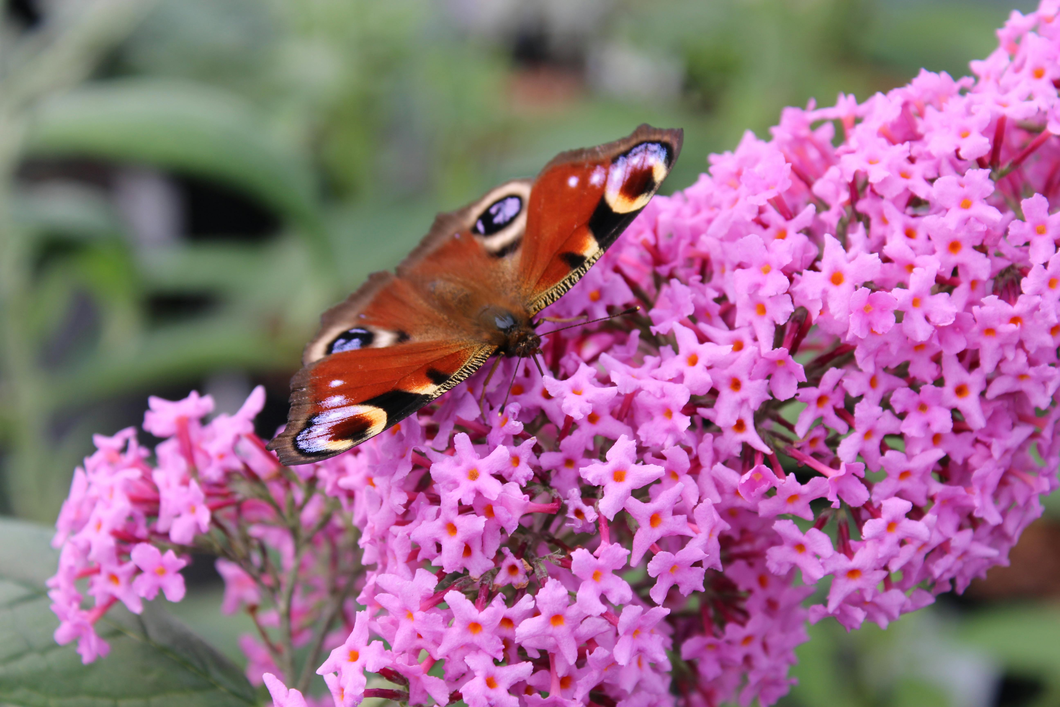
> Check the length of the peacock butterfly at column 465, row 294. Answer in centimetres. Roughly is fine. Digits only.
5
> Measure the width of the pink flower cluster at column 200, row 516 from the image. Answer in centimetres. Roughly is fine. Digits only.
3
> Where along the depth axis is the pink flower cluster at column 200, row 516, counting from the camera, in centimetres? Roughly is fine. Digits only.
14
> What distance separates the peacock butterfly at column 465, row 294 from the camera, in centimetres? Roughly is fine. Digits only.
16
